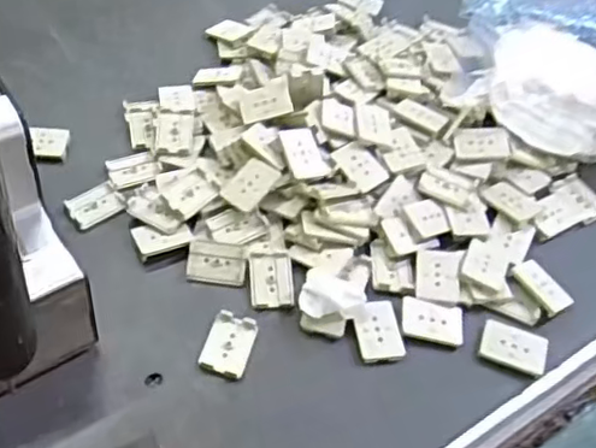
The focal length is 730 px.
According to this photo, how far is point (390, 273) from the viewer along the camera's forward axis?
1.628 feet

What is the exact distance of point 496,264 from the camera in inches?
19.70

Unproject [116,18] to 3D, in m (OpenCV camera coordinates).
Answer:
(-0.158, -0.178, 0.615)

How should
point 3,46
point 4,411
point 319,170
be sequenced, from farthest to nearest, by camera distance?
point 3,46 > point 319,170 > point 4,411

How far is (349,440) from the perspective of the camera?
43.6 cm

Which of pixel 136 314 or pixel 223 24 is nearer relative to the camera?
pixel 136 314

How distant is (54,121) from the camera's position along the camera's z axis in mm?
539

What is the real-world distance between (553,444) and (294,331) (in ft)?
0.577

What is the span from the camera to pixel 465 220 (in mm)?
522

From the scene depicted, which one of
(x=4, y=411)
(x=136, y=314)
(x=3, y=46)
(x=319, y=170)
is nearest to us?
(x=4, y=411)

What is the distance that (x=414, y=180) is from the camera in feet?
1.732

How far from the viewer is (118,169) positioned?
519 millimetres

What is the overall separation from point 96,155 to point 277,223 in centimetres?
14.4

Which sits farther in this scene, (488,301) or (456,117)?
(456,117)

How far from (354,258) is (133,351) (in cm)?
15.7

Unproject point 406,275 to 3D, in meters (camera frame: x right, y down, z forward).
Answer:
(0.069, 0.033, 0.495)

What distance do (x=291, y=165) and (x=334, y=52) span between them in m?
0.131

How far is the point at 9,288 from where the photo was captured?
0.272 metres

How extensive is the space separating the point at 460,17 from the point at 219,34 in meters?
0.209

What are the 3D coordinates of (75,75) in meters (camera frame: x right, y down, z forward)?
(-0.178, -0.119, 0.566)

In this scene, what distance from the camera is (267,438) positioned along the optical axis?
424 millimetres

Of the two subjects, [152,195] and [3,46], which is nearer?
[152,195]

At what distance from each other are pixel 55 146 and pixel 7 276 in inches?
10.71
